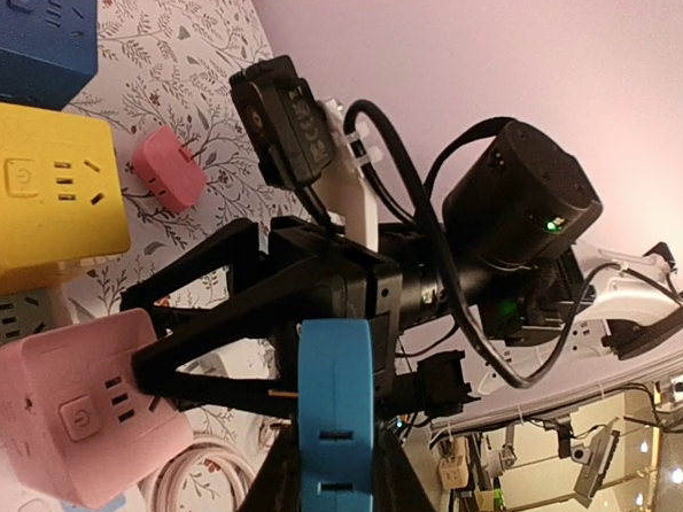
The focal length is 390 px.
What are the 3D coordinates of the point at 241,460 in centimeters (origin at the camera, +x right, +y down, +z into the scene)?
(-7.7, 16.0, 27.0)

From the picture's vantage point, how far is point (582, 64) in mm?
528

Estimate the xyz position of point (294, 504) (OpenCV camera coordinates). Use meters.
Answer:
(-0.008, 0.046, 0.062)

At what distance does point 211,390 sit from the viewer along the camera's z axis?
135 millimetres

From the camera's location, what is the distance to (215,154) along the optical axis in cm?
37.5

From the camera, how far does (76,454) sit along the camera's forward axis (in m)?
0.09

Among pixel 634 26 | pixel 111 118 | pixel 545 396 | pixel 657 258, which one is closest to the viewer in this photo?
pixel 111 118

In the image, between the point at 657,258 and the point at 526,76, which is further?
the point at 526,76

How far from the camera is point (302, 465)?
0.07 m

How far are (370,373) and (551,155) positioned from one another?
14.9 centimetres

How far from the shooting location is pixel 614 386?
64.6cm

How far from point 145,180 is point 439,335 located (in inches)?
23.85

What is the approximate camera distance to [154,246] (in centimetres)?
26.4

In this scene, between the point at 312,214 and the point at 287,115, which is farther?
the point at 312,214

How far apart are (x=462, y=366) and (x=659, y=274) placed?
0.29 m

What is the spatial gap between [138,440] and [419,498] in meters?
0.10

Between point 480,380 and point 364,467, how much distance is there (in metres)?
0.45

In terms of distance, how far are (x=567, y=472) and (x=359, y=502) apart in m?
4.53

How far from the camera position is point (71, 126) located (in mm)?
120

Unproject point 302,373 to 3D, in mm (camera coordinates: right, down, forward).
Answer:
(-8, 25, 79)

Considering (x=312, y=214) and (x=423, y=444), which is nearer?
(x=312, y=214)

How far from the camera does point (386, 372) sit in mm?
159

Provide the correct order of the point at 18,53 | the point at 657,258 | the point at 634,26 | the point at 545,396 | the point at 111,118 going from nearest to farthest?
the point at 18,53, the point at 111,118, the point at 657,258, the point at 634,26, the point at 545,396
